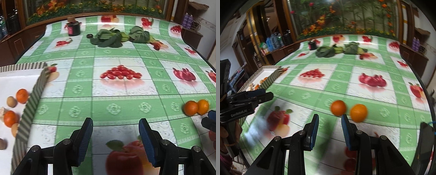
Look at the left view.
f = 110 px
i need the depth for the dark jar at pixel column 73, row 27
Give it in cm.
42.2 centimetres.

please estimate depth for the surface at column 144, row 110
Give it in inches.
7.6 inches.

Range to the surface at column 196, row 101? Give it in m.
0.208 metres.

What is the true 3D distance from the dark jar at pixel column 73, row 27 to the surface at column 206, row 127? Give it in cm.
54.2 centimetres.

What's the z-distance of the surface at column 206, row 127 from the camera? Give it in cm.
12.0 centimetres.

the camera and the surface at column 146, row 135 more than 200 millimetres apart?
Nope.

